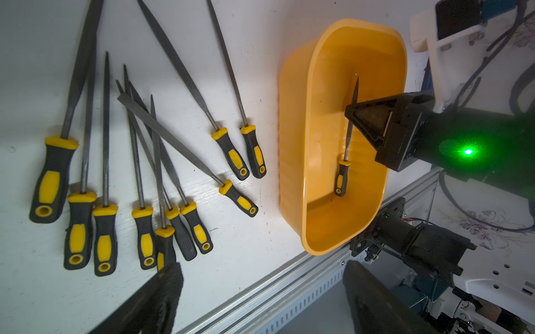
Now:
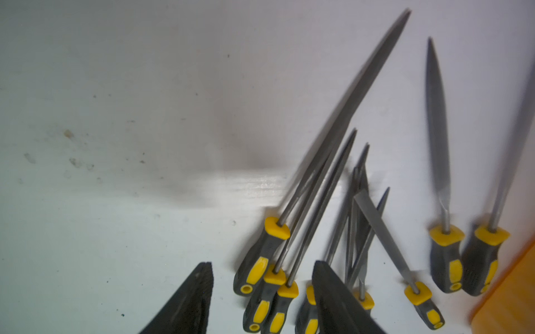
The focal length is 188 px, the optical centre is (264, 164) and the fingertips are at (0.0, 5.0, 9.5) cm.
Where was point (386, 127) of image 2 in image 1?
[133, 51]
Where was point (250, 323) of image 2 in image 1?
[68, 254]
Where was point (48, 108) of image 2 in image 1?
out of view
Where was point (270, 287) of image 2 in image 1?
[79, 207]
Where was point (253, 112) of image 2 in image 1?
out of view
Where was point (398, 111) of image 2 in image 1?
[137, 39]
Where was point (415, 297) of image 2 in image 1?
[222, 188]
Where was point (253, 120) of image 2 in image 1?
out of view
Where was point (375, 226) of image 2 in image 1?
[154, 127]
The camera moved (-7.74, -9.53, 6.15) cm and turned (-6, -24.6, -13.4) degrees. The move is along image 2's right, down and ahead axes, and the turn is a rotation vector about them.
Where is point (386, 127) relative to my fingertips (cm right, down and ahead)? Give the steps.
In image 1: (133, 51)
Lens distortion: small
Corrected for the turn = (133, 51) rotated by (6, 24.6, 13.4) degrees = (252, 26)
Shift in x = 252 - 386 = -134 px
Pixels from centre = 252 - 264 = -12 px
Depth = (focal length × move right - pixels from centre × move ahead) / shift = (188 × (-7.74) - (-12) × 6.15) / (-134) = (-1455.12 - (-73.8)) / (-134) = -1381.32 / (-134) = 10.3 cm
Right of the camera ≈ 6.7 cm
Down from the camera ≈ -1.9 cm
Offset = (right, down, depth) - fingertips = (6.7, -1.9, 10.3) - (0.0, 5.0, 9.5) = (6.7, -6.9, 0.8) cm
If I closed now, would that point be between the fingertips? no
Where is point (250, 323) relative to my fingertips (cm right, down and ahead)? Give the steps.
In image 1: (68, 254)
Lens distortion: small
Corrected for the turn = (68, 254) rotated by (6, 24.6, 13.4) degrees = (184, 185)
Shift in y = 185 - 323 = -138 px
Pixels from centre = 185 - 164 = 21 px
Depth = (focal length × move down - pixels from centre × move ahead) / shift = (188 × (-9.53) - 21 × 6.15) / (-138) = (-1791.64 - 129.15) / (-138) = -1920.79 / (-138) = 13.9 cm
Right of the camera ≈ -1.0 cm
Down from the camera ≈ 11.0 cm
Offset = (right, down, depth) - fingertips = (-1.0, 11.0, 13.9) - (0.0, 5.0, 9.5) = (-1.0, 6.0, 4.4) cm
If I closed now, would that point be between the fingertips? no
